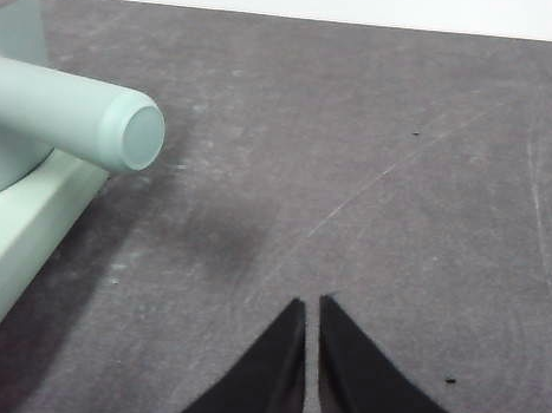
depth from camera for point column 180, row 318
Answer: The camera sees point column 180, row 318 at a depth of 27.0 cm.
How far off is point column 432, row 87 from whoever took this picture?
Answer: The depth of point column 432, row 87 is 51.8 cm.
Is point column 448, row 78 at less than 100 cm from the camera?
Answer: yes
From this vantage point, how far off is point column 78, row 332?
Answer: The camera sees point column 78, row 332 at a depth of 26.1 cm.
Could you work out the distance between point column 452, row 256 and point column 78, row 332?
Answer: The distance of point column 452, row 256 from point column 78, row 332 is about 20.8 cm.
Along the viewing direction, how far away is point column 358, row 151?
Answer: From where the picture was taken, point column 358, row 151 is about 41.1 cm away.
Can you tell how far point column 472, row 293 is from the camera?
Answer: Point column 472, row 293 has a depth from the camera of 29.1 cm.
